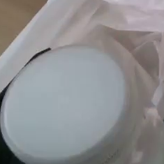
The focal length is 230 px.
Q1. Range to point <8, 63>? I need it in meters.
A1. 0.209 meters

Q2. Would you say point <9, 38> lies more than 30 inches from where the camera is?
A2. nope

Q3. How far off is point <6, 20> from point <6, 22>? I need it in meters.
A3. 0.006 meters

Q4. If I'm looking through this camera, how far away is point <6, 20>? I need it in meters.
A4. 0.433 meters

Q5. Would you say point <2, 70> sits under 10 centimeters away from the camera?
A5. nope

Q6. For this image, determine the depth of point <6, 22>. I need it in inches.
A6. 16.9 inches

